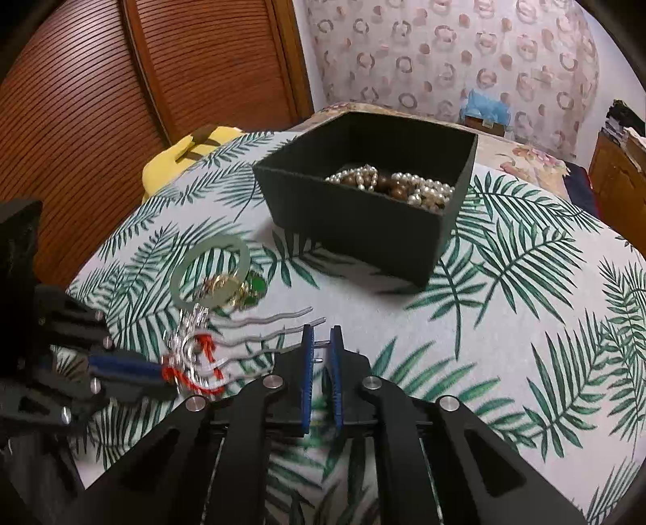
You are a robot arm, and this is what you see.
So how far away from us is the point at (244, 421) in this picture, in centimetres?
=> 6.0
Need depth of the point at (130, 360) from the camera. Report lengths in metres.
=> 0.110
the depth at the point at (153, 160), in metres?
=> 0.511
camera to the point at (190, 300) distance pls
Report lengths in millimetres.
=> 166
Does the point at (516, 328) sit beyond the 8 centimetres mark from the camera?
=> yep
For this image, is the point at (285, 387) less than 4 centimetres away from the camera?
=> nope
